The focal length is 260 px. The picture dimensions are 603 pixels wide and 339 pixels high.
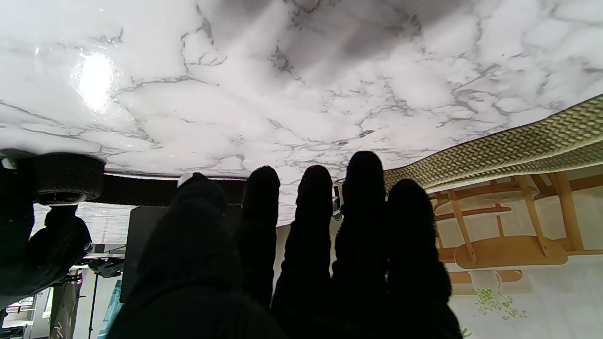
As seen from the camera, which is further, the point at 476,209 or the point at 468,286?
the point at 476,209

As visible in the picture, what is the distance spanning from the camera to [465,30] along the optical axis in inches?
5.03

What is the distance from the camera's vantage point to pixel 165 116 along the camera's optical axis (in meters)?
0.183

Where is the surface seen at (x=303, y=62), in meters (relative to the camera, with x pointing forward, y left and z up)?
(0.143, -0.004, 0.065)

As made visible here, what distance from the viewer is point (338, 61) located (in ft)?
0.471

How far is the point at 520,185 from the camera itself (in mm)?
517

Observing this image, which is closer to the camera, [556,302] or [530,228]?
[556,302]

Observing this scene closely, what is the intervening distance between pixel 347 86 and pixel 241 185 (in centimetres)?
19.7

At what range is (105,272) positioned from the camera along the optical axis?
155.3 centimetres

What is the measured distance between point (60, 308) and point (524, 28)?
4.659 m

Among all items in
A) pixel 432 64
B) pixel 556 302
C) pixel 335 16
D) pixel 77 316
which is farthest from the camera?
pixel 77 316

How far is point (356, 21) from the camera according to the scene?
12.0 centimetres

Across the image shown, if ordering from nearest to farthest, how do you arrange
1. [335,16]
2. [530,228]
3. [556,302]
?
[335,16] < [556,302] < [530,228]

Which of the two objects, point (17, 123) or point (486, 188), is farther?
point (486, 188)

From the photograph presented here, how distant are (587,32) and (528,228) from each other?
50.3 cm

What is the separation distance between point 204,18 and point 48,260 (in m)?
0.274

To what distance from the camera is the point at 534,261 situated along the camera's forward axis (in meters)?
0.476

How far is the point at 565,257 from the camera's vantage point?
1.494 feet

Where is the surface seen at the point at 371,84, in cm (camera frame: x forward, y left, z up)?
(16.5, -4.8, 6.1)

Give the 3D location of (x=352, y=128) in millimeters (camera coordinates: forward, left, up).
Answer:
(217, -47, 43)

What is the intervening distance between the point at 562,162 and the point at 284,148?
0.887 feet

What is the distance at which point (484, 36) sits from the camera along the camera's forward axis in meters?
0.132

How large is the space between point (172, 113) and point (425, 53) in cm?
16.5
